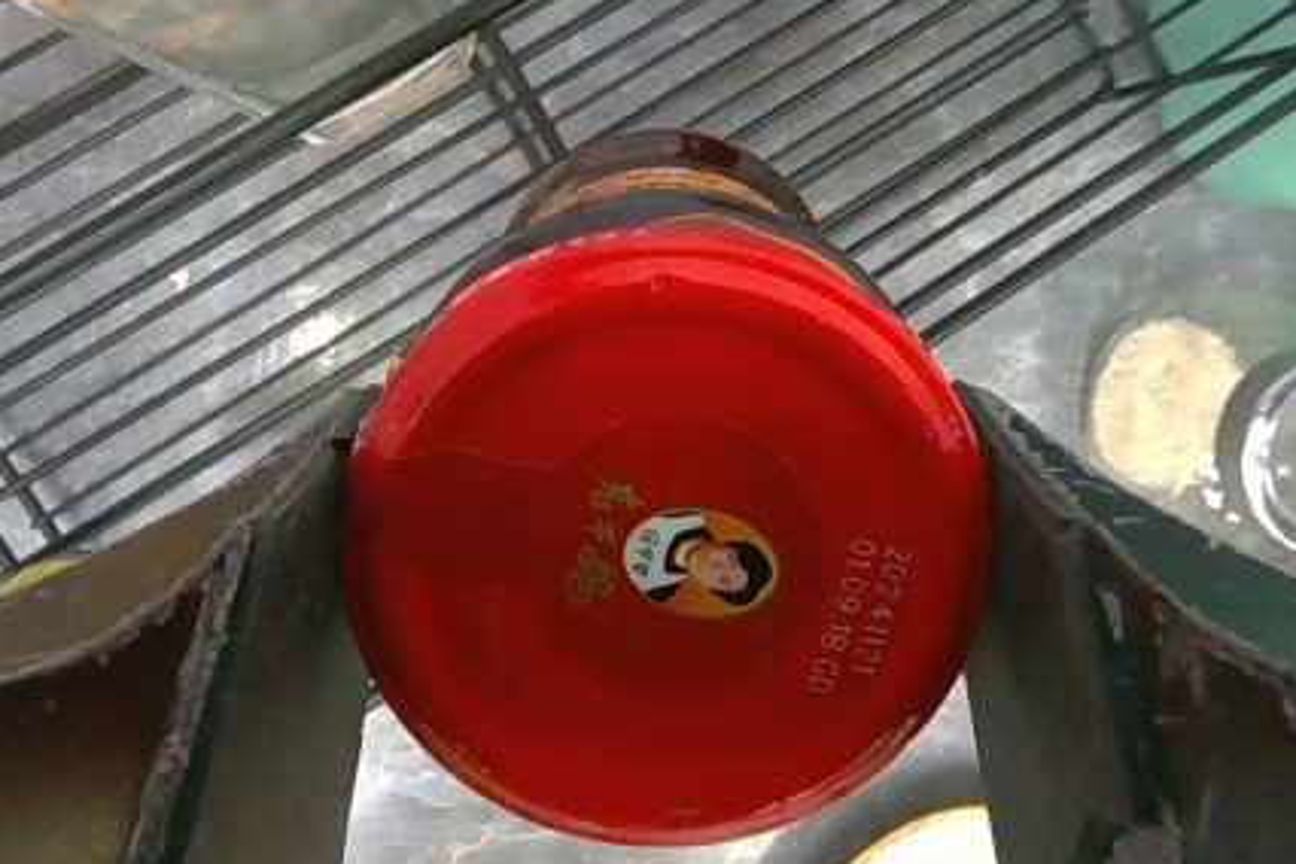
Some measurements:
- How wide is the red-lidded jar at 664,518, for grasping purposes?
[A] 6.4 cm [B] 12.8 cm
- [A] 6.4 cm
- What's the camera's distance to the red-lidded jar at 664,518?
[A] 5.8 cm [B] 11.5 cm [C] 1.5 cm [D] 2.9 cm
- [B] 11.5 cm
